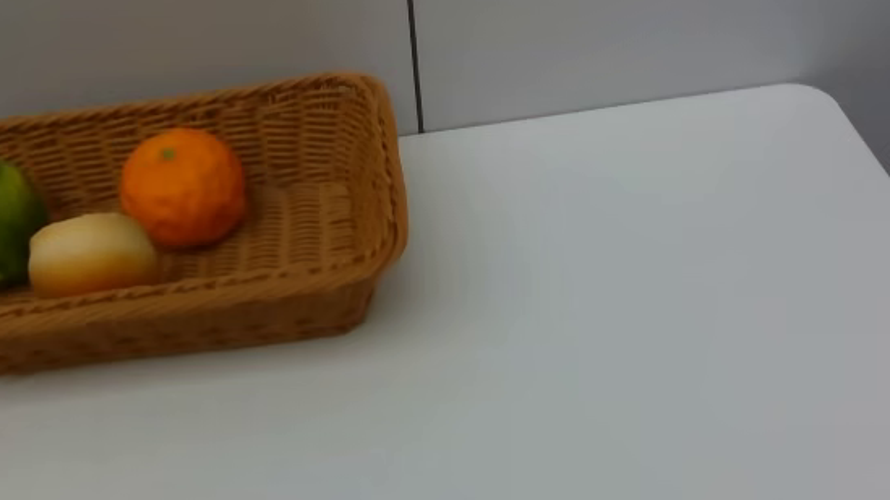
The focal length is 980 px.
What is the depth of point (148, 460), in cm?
50.3
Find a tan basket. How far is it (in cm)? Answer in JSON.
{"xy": [294, 276], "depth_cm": 48.6}
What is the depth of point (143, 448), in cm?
50.9
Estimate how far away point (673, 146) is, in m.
0.635
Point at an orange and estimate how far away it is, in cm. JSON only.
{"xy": [182, 189], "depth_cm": 56.3}
